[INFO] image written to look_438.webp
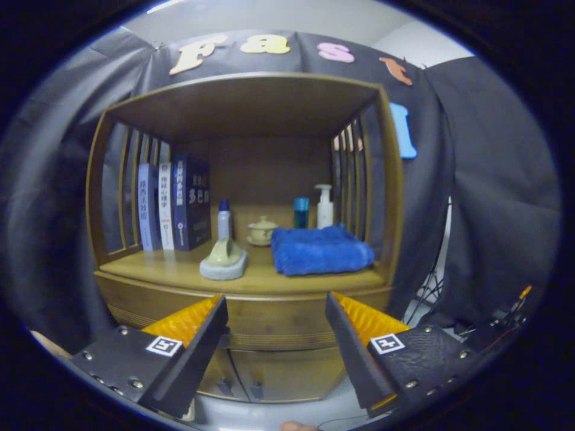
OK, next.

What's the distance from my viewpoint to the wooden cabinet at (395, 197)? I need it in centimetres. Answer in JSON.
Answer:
{"estimate_cm": 25.9}
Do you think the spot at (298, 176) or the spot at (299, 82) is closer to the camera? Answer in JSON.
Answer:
{"estimate": "spot at (299, 82)"}
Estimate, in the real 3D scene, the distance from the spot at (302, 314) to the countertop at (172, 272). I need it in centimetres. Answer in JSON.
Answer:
{"estimate_cm": 23.1}
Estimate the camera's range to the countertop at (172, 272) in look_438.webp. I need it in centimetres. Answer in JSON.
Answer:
{"estimate_cm": 28.6}
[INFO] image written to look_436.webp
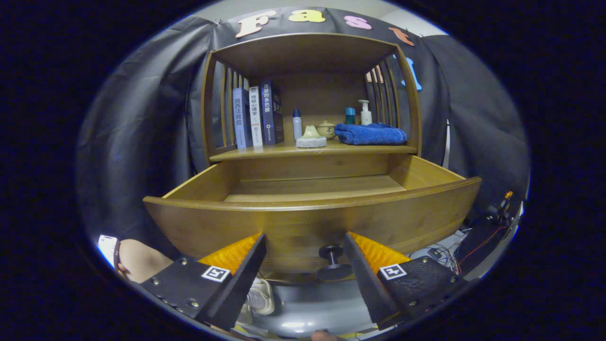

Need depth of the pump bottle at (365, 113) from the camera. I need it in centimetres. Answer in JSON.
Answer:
{"estimate_cm": 53.1}
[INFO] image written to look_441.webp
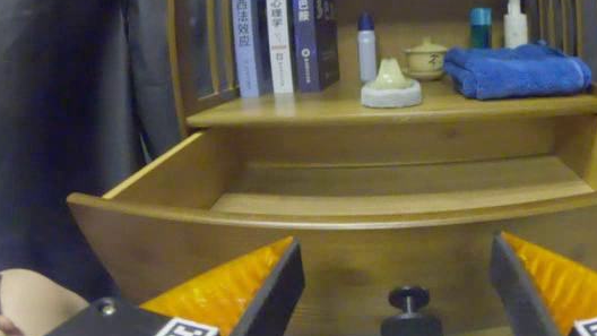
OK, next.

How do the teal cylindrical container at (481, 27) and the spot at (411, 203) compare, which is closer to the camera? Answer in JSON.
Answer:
{"estimate": "spot at (411, 203)"}
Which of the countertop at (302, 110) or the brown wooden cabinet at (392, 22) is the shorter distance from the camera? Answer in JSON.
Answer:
{"estimate": "countertop"}
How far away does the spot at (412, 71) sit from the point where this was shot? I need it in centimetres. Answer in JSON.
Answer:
{"estimate_cm": 59.0}
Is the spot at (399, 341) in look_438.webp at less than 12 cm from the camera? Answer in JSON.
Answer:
{"estimate": true}
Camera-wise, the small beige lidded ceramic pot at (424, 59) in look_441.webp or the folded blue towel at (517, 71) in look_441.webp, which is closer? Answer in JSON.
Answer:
{"estimate": "folded blue towel"}
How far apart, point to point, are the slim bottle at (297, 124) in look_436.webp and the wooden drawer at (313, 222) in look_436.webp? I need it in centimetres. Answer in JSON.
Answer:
{"estimate_cm": 48.5}
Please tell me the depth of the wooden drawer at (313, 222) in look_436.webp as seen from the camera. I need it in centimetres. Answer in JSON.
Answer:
{"estimate_cm": 13.8}
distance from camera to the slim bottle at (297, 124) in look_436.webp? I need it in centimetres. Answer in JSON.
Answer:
{"estimate_cm": 53.9}
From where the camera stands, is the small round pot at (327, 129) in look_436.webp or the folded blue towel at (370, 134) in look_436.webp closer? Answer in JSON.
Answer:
{"estimate": "folded blue towel"}
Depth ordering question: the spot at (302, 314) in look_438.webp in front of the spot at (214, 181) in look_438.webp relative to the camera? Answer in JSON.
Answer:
{"estimate": true}
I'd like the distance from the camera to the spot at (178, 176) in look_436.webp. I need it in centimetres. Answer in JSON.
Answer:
{"estimate_cm": 53.9}
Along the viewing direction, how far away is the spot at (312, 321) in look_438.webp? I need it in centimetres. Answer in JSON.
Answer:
{"estimate_cm": 24.4}
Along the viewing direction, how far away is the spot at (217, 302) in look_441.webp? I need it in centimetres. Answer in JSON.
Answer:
{"estimate_cm": 11.2}
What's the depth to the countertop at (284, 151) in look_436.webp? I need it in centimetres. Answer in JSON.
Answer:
{"estimate_cm": 32.7}
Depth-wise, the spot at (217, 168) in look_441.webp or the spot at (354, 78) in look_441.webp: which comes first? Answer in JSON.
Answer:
{"estimate": "spot at (217, 168) in look_441.webp"}
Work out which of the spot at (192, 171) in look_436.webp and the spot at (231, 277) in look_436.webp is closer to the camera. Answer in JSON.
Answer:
{"estimate": "spot at (231, 277) in look_436.webp"}
